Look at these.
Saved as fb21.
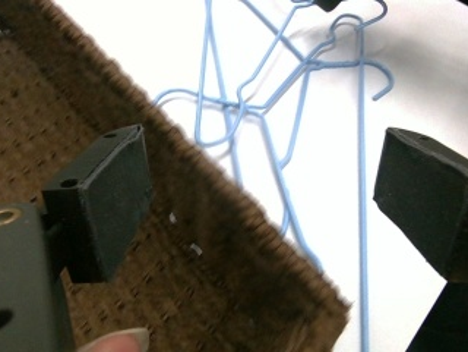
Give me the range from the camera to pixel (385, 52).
roughly 38.1 cm
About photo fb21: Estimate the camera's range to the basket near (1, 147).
roughly 25.5 cm
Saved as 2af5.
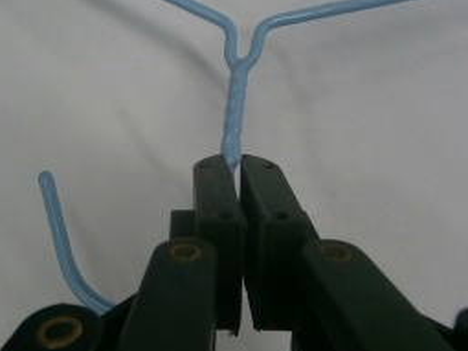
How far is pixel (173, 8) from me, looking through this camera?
roughly 16.9 cm
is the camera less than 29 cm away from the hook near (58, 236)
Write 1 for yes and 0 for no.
1
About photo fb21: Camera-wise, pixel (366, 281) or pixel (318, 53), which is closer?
pixel (366, 281)
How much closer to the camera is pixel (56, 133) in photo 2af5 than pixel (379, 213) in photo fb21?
10.1 cm
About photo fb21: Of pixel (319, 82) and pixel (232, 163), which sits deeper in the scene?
pixel (319, 82)
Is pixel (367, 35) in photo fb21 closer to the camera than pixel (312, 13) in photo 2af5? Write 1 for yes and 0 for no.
0
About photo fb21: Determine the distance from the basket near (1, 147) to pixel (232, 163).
roughly 18.2 cm
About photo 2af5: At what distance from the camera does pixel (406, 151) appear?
roughly 16.4 cm
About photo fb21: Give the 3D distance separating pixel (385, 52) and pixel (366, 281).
roughly 28.8 cm
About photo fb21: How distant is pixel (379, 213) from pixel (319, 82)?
roughly 15.5 cm
